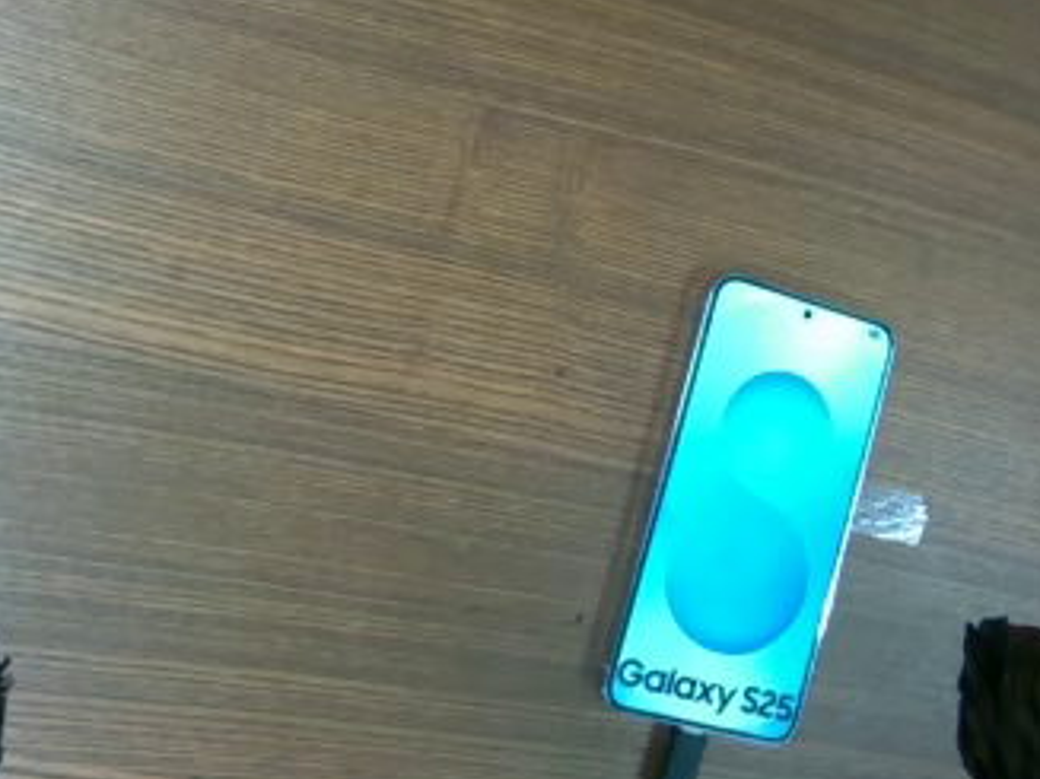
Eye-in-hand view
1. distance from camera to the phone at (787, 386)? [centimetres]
~34.5 centimetres.
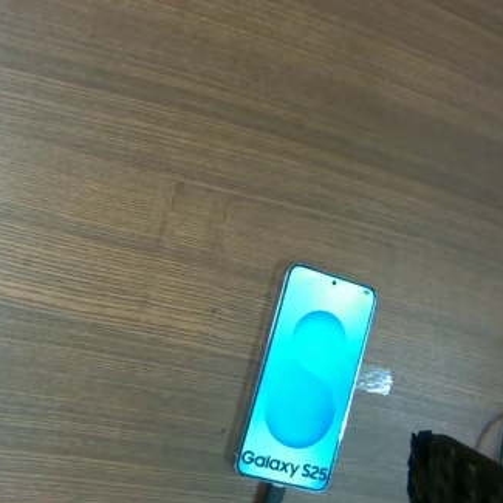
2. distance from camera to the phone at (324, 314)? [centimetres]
~34.5 centimetres.
